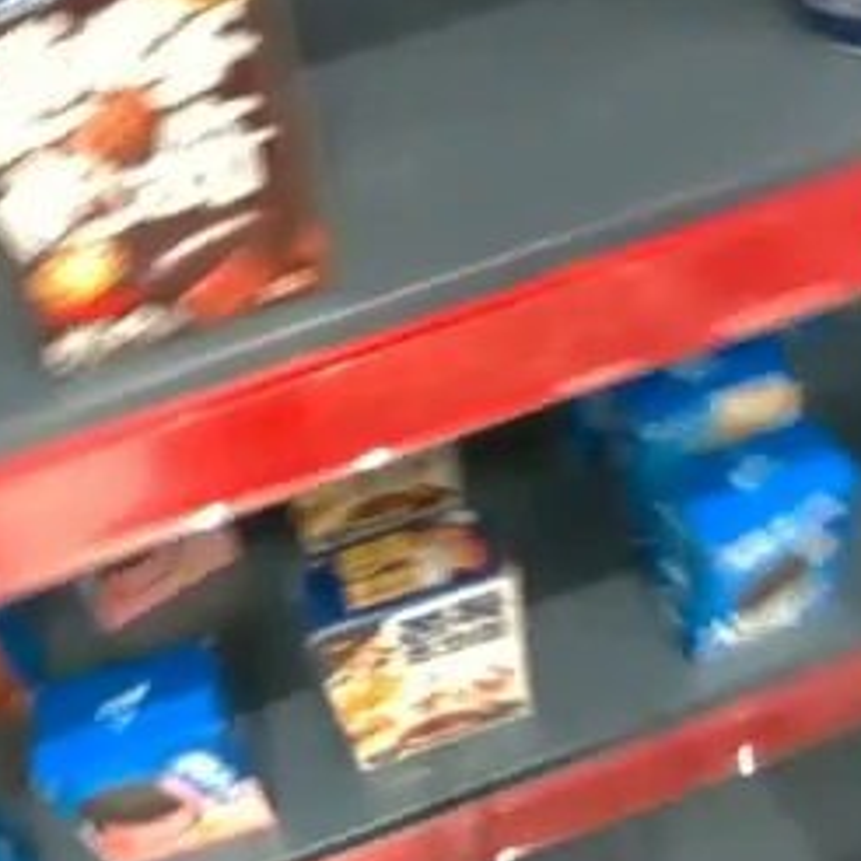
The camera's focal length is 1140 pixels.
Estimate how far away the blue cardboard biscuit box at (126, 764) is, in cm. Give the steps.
Real size ~ 9.5 cm
Opposite edges: (40, 791), (231, 733)
Size in pixels = sqrt((231 - 40)**2 + (791 - 733)**2) = 200 px
Distance from the camera = focal length * real size / size in pixels = 1140 * 9.5 / 200 = 54.1 cm
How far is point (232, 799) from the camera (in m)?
0.593
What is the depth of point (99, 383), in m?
0.337
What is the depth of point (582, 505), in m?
0.726
